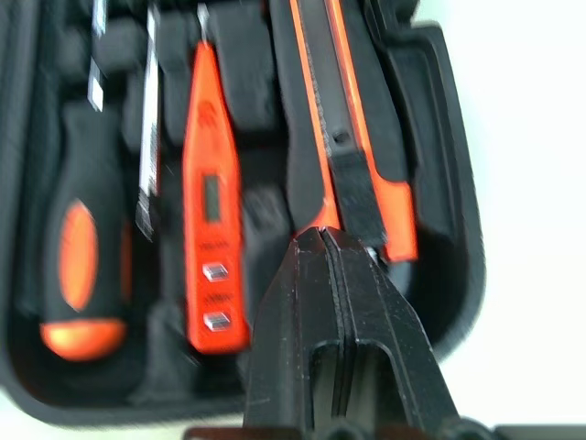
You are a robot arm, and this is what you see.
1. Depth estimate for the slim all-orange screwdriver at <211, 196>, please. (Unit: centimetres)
The camera is 11 cm from the slim all-orange screwdriver at <211, 196>.
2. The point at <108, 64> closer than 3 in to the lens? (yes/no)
No.
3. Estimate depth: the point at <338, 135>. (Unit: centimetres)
Looks like 11 cm.
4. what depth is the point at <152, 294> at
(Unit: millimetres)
I'd say 111 mm.
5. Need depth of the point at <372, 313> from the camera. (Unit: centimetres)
6 cm or so.
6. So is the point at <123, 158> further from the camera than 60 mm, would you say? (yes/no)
Yes.
